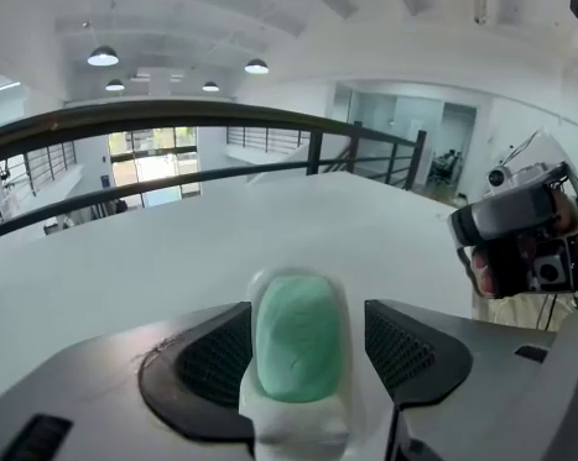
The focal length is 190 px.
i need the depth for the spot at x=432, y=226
roughly 504 mm
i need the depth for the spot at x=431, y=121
roughly 4216 mm
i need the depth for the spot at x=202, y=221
roughly 457 mm
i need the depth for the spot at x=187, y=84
roughly 5378 mm
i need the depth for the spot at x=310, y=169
roughly 1084 mm
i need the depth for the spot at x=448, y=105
roughly 3929 mm
